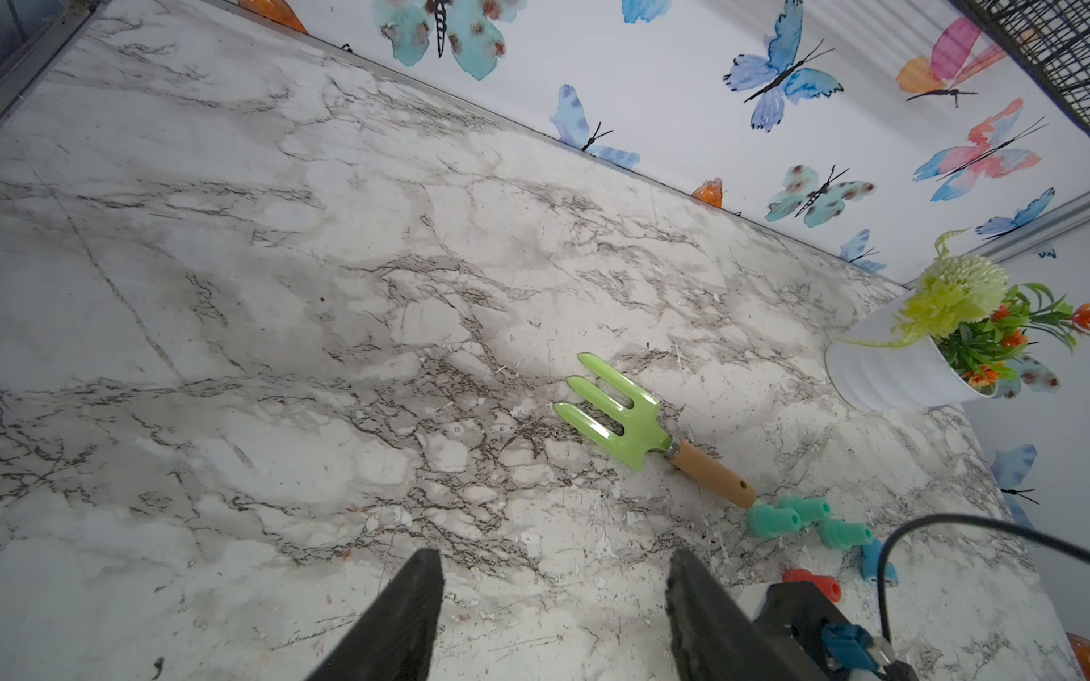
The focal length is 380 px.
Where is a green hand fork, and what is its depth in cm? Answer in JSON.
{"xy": [641, 438], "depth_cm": 33.3}
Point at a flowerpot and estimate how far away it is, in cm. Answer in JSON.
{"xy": [887, 379], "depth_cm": 43.3}
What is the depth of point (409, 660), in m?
0.079
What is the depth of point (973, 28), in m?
0.389
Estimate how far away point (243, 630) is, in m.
0.198
